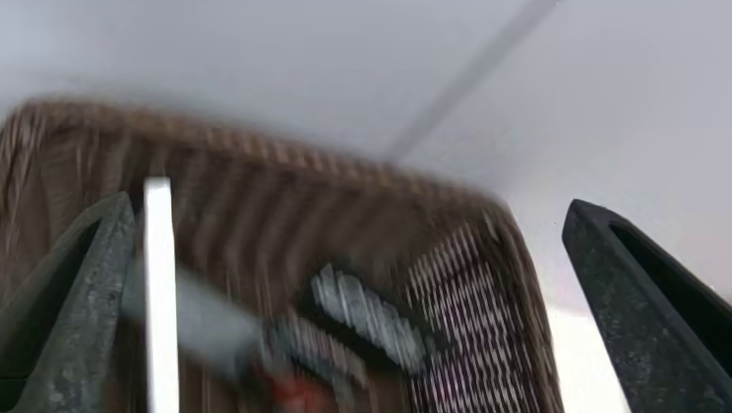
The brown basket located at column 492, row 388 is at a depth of 38.3 centimetres.
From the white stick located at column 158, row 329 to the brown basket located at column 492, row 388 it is 20.0 centimetres.
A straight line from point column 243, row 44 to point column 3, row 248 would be 14.6 centimetres long.
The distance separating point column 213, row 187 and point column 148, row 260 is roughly 5.9 centimetres.
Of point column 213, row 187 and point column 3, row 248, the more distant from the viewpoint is point column 213, row 187.
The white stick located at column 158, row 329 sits 35.5 centimetres from the camera.
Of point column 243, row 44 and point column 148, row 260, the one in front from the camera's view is point column 243, row 44.
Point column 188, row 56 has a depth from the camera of 31.5 centimetres.
